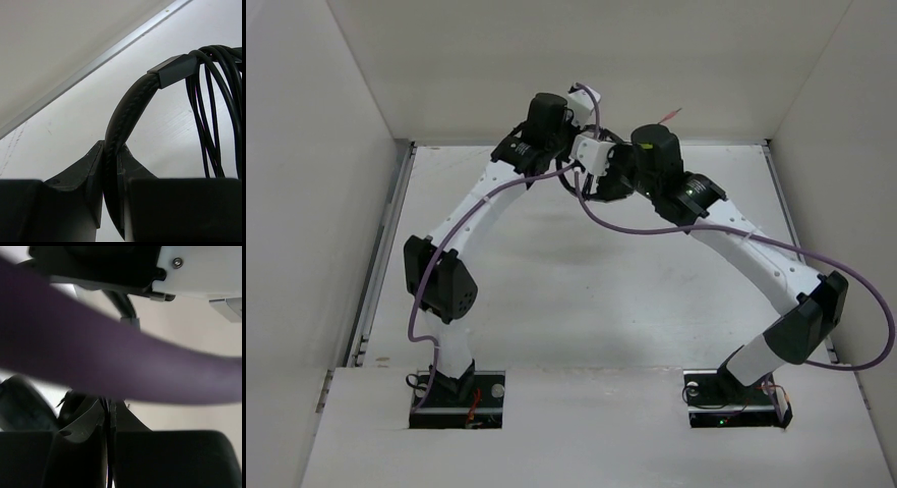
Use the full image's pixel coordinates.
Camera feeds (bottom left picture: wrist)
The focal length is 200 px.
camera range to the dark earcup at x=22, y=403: 19.1 cm
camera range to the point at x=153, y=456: 3.1 cm
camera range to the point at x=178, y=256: 10.3 cm
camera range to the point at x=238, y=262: 9.2 cm
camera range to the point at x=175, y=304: 46.3 cm
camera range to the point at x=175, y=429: 61.8 cm
